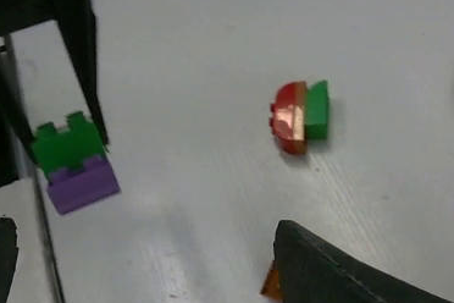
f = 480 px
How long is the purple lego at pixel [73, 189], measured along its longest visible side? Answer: about 31 mm
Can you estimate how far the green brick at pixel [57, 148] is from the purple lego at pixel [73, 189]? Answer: about 24 mm
